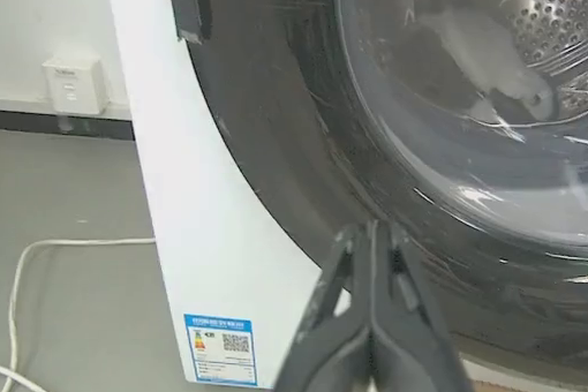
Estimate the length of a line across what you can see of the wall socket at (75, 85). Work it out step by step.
Physical size ≈ 10.6 cm
Edges: (69, 57), (82, 114)
Apparent size = √((82 − 69)² + (114 − 57)²) = 58 px
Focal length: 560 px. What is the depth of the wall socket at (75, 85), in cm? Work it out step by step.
Distance = focal length × physical size ÷ apparent size = 560 × 10.6 ÷ 58 = 102.3 cm
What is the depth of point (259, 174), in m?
0.42
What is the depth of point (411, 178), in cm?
43.3
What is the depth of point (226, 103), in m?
0.39
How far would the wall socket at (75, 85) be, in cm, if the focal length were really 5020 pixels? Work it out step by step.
Distance = focal length × physical size ÷ apparent size = 5020 × 10.6 ÷ 58 = 917.4 cm
